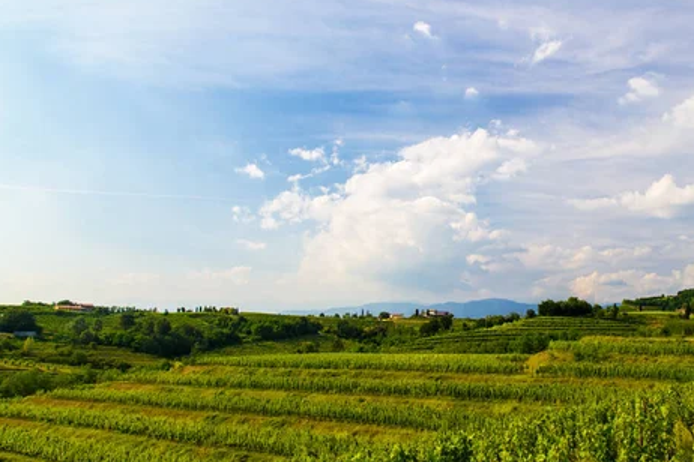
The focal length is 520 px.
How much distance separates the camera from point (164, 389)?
53196 millimetres

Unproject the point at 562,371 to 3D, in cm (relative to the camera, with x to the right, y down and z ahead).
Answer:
(1746, 1140, 4106)

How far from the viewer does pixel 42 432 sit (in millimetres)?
43331

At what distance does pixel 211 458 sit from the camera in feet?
111

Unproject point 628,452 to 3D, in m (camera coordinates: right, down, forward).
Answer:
(6.99, 5.51, 12.52)

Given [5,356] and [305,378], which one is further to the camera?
[5,356]

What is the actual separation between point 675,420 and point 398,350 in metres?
56.0

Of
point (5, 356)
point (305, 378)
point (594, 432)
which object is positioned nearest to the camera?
point (594, 432)

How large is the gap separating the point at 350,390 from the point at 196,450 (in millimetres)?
13629

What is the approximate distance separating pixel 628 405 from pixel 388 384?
2654 cm

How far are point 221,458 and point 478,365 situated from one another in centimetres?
2295

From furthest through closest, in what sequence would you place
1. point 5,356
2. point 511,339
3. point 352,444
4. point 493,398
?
point 5,356, point 511,339, point 493,398, point 352,444

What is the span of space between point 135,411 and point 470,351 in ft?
115

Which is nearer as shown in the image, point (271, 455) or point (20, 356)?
point (271, 455)

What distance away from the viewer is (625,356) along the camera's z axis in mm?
42257

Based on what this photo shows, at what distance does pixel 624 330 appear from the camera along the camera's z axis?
65.1m

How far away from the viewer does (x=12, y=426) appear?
4620 cm

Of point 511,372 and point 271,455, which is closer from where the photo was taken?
point 271,455

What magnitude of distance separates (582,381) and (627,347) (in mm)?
7642

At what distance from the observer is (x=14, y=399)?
56787 mm

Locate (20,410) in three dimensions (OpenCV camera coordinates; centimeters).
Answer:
(-2973, 1647, 5066)

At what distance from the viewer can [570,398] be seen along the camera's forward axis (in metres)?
35.6

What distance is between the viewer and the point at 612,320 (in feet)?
249
